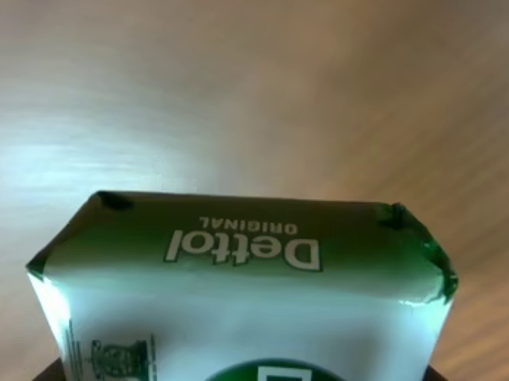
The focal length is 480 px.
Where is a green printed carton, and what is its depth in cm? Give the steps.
Position in the image: (245, 311)
Opposite edges: (47, 318), (443, 318)
Apparent size = 443 - 47 = 396 px
True size ≈ 5.1 cm
Depth = focal length × true size / apparent size = 480 × 5.1 / 396 = 6.2 cm
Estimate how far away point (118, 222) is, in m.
0.068
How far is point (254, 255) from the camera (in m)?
0.061
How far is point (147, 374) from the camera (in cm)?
6.5
